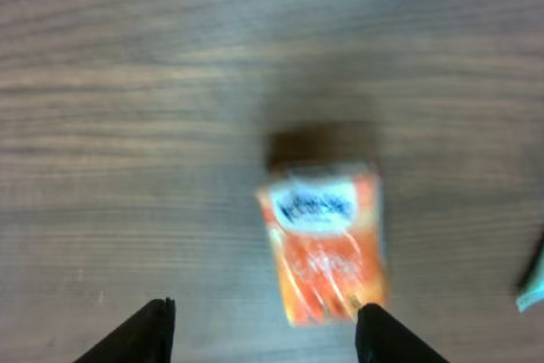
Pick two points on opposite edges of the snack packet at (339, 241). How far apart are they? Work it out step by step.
Real span ≈ 4.7 cm
Edges: (274, 251), (380, 235)
Apparent span = √((380 − 274)² + (251 − 235)²) = 107 px
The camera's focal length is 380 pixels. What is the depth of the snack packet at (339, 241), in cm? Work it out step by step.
Depth = focal length × real span ÷ apparent span = 380 × 4.7 ÷ 107 = 16.7 cm
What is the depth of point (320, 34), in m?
0.162
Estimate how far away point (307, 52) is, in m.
0.165
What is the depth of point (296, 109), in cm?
17.4
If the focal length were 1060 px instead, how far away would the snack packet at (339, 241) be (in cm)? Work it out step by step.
Depth = focal length × real span ÷ apparent span = 1060 × 4.7 ÷ 107 = 46.6 cm
